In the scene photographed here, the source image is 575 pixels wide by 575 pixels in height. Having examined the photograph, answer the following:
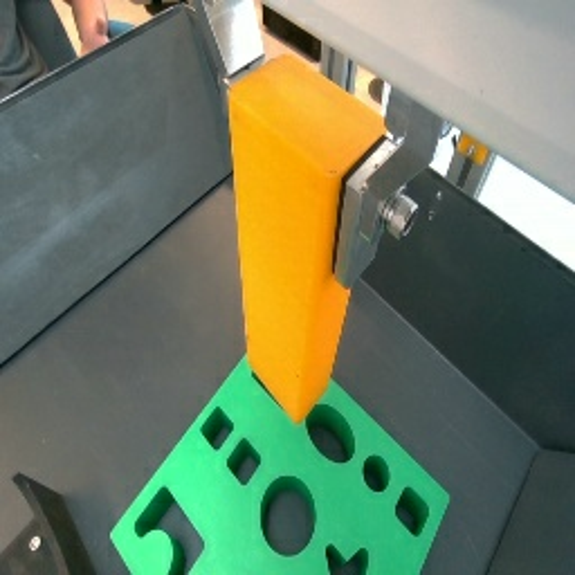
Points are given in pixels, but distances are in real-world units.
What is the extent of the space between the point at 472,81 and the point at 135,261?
1.721 ft

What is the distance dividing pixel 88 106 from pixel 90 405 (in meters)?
0.318

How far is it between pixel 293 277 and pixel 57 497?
368 millimetres

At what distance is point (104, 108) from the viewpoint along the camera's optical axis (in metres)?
0.512

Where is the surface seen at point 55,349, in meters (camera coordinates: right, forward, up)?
(-0.301, 0.462, -0.062)

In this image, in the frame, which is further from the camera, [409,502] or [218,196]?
[218,196]

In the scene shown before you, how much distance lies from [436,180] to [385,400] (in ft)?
0.656

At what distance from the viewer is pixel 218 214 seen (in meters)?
0.564

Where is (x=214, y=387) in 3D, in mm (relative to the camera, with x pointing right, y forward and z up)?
(-82, 434, -93)

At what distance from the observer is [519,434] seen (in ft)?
1.315

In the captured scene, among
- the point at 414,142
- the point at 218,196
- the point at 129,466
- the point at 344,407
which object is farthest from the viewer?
the point at 218,196

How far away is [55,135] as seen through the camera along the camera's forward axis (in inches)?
18.99

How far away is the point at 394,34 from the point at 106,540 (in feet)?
1.402

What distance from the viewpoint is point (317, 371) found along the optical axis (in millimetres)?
201

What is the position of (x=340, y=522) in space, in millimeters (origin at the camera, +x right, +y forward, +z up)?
(54, 320, -162)

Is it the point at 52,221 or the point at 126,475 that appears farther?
the point at 52,221

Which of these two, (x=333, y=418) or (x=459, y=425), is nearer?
(x=333, y=418)

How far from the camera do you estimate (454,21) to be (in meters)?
0.065

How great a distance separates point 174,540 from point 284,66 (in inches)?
12.91

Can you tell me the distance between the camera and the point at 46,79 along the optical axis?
0.479 metres

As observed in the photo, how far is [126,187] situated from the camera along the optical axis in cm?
52.6

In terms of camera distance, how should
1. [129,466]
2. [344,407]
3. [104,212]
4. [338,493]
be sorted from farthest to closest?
[104,212], [129,466], [344,407], [338,493]

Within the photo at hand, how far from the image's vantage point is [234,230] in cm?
54.8
